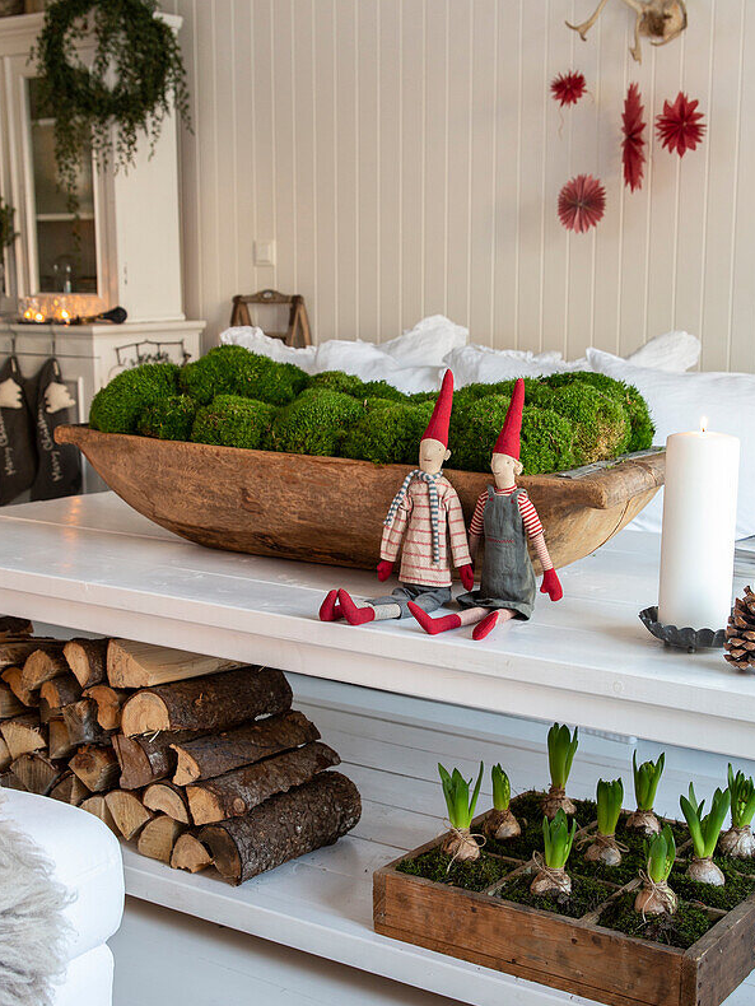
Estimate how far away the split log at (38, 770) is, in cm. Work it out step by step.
Endpoints: (13, 761), (48, 793)
True span ≈ 8.4 cm
Span in the image = √((48 - 13)² + (793 - 761)²) = 47 px
Focal length ≈ 1290 px
Depth = focal length · true span / span in the image = 1290 · 8.4 / 47 = 230.6 cm
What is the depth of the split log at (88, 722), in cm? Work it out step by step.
Endpoints: (80, 698), (95, 743)
True span ≈ 7.9 cm
Span in the image = √((95 - 80)² + (743 - 698)²) = 47 px
Depth = focal length · true span / span in the image = 1290 · 7.9 / 47 = 216.8 cm
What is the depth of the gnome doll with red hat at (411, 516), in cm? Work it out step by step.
Endpoints: (451, 374), (321, 620)
True span ≈ 38.8 cm
Span in the image = √((451 - 321)² + (620 - 374)²) = 278 px
Depth = focal length · true span / span in the image = 1290 · 38.8 / 278 = 180.0 cm
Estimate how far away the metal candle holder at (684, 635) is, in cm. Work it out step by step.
Endpoints: (638, 615), (724, 643)
True span ≈ 11.0 cm
Span in the image = √((724 - 638)² + (643 - 615)²) = 90 px
Depth = focal length · true span / span in the image = 1290 · 11.0 / 90 = 157.7 cm
